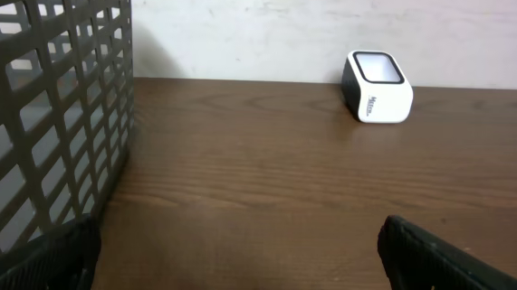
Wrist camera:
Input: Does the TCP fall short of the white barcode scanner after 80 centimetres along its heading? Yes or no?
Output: No.
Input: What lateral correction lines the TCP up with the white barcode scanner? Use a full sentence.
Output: Measured sideways from the fingers, the position of the white barcode scanner is 22.2 centimetres right.
